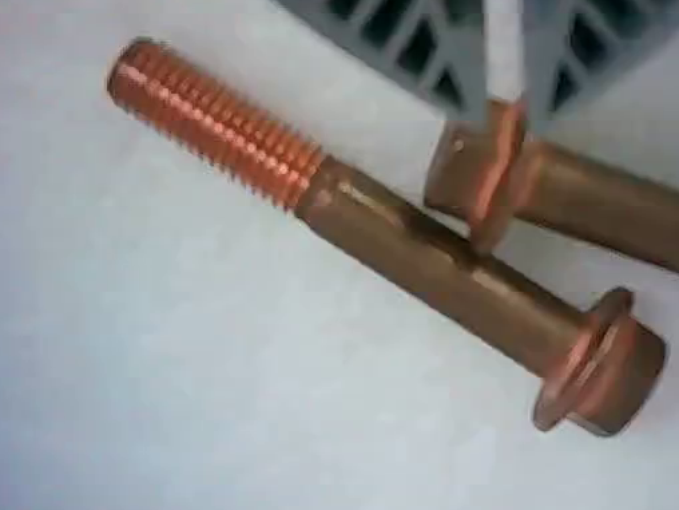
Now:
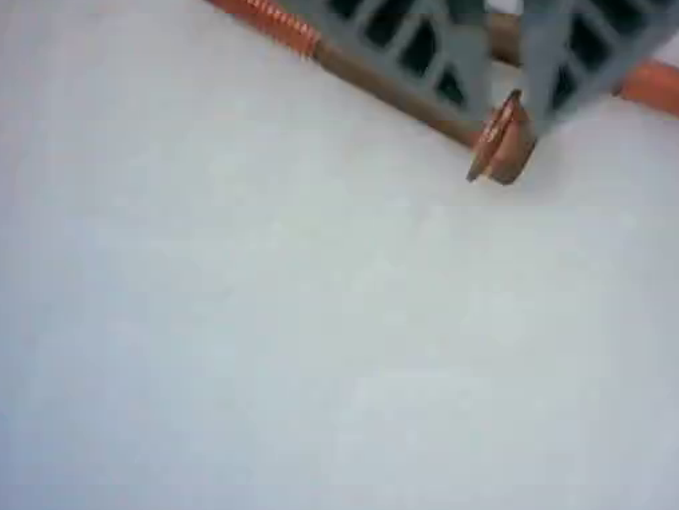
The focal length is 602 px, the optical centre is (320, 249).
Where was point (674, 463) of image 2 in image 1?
out of view
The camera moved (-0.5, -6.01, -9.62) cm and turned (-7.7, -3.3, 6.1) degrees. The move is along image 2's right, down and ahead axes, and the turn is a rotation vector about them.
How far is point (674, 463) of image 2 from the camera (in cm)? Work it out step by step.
In image 1: out of view, so can't triangulate
Depth by eye ≈ 24.9 cm
